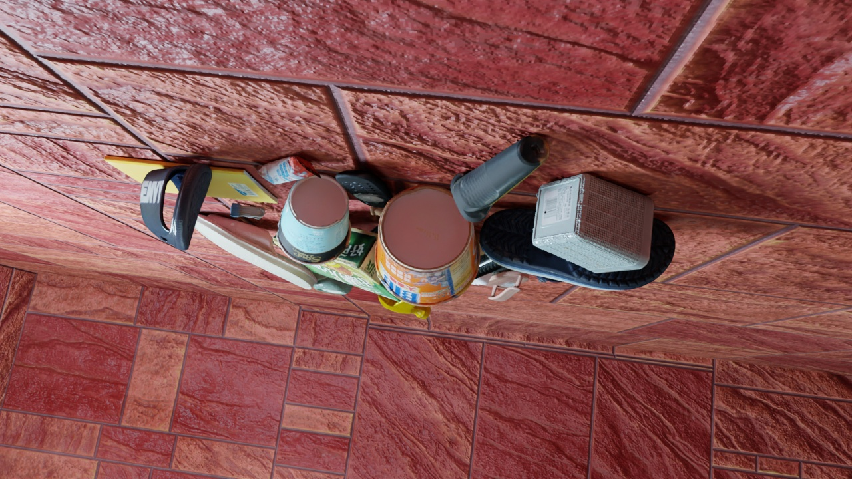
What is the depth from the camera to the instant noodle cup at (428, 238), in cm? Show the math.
Opposite edges: (427, 185), (427, 305)
Real size across the view ~ 16.1 cm
Size in the image = 305 - 185 = 120 px
Focal length ~ 610 px
Depth = focal length * real size / size in the image = 610 * 16.1 / 120 = 81.8 cm
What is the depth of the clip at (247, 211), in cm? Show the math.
Opposite edges: (230, 209), (264, 213)
Real size across the view ~ 5.9 cm
Size in the image = sqrt((264 - 230)**2 + (213 - 209)**2) = 34 px
Depth = focal length * real size / size in the image = 610 * 5.9 / 34 = 105.9 cm
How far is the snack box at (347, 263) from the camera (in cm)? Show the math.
Opposite edges: (304, 266), (398, 298)
Real size across the view ~ 16.0 cm
Size in the image = sqrt((398 - 304)**2 + (298 - 266)**2) = 99 px
Depth = focal length * real size / size in the image = 610 * 16.0 / 99 = 98.6 cm
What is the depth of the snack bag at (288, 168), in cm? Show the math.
Opposite edges: (260, 176), (311, 164)
Real size across the view ~ 6.6 cm
Size in the image = sqrt((311 - 260)**2 + (176 - 164)**2) = 52 px
Depth = focal length * real size / size in the image = 610 * 6.6 / 52 = 77.4 cm
